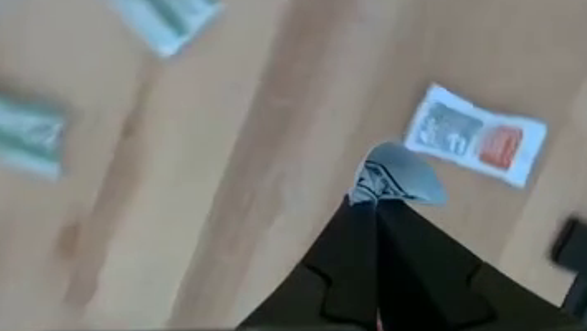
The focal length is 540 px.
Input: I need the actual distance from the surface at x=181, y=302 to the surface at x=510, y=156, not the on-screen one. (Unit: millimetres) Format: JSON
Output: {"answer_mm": 164}
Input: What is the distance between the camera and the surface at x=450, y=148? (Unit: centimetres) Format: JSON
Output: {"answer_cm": 23.6}
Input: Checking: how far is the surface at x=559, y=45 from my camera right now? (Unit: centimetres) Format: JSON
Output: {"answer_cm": 22.5}
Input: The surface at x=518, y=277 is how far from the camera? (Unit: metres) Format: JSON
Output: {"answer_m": 0.259}
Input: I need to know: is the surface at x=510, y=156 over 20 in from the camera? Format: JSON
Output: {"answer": false}
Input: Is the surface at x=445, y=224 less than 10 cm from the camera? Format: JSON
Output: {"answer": false}
